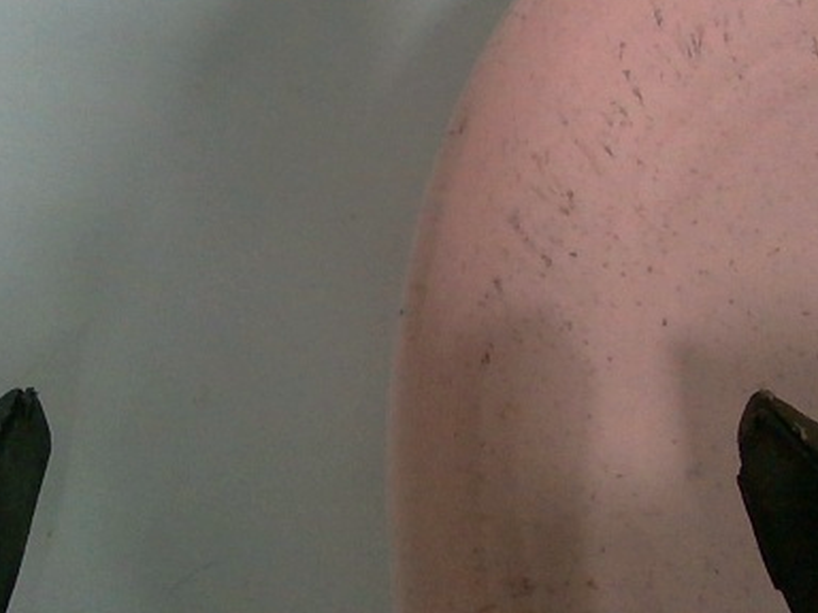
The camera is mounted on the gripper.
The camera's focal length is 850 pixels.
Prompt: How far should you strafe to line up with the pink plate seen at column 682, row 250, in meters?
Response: 0.049 m right.

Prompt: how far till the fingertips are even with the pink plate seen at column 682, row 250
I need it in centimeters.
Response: About 3.0 cm along the axis.

